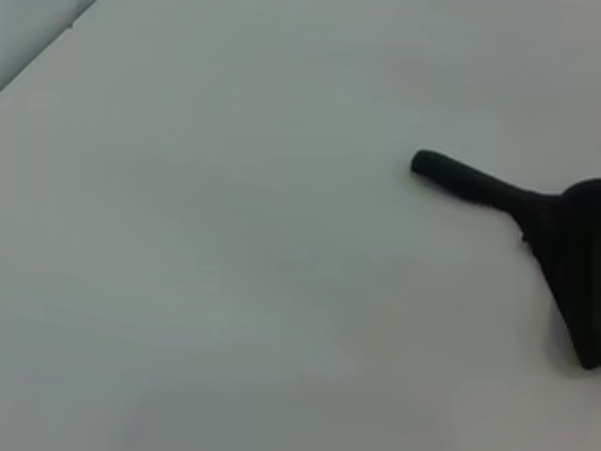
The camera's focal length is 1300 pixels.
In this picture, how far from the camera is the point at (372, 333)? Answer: About 47.2 centimeters
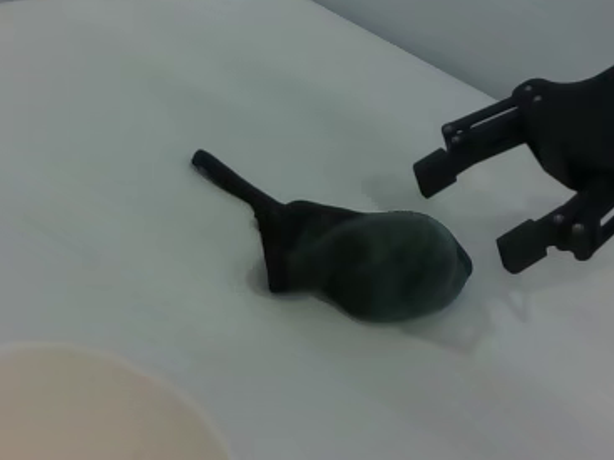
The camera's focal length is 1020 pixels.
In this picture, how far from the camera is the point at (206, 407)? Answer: About 37.9 centimeters
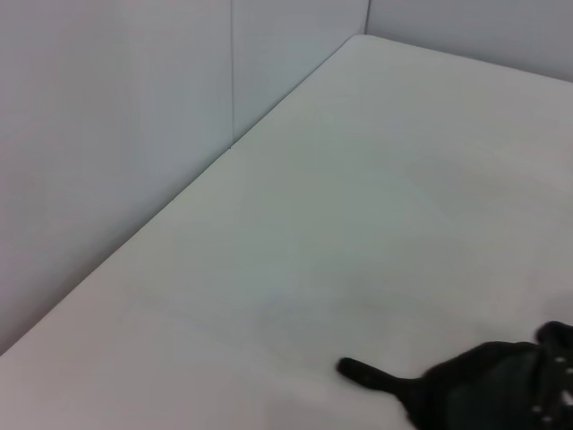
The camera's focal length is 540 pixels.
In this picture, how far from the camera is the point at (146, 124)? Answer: About 46.5 centimeters
